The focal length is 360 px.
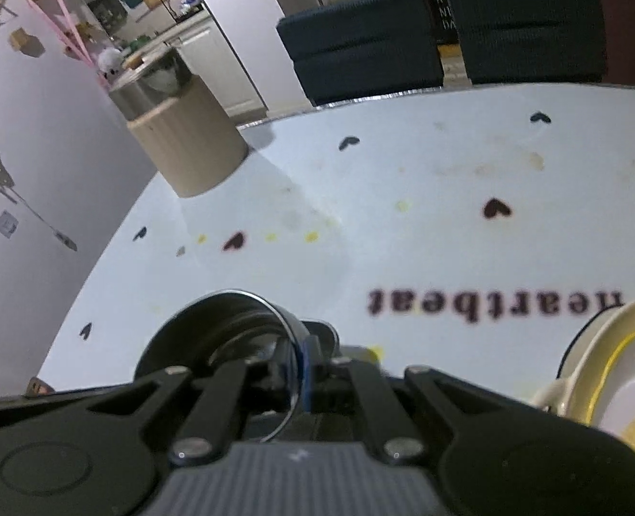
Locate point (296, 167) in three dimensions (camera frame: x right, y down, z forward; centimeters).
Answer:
(-3.0, -12.8, 49.7)

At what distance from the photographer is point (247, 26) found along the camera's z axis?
1.73m

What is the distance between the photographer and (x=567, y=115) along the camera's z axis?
1.180 ft

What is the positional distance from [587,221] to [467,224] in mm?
129

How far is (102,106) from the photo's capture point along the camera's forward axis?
36.73 inches

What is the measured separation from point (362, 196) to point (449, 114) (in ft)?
0.62

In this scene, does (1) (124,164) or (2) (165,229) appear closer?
(2) (165,229)

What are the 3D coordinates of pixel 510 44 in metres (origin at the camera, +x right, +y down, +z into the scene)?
(0.403, -0.439, 0.560)

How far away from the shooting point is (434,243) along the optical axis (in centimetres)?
33.2

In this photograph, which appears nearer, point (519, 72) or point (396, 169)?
point (396, 169)

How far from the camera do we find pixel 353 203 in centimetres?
40.7

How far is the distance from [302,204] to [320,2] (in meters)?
2.08

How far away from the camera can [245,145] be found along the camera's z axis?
58.0cm

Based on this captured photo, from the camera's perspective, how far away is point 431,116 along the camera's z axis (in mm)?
457

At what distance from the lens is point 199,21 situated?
1.78 meters

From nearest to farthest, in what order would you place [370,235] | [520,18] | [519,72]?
[370,235] < [520,18] < [519,72]

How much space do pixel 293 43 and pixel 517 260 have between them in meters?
0.72
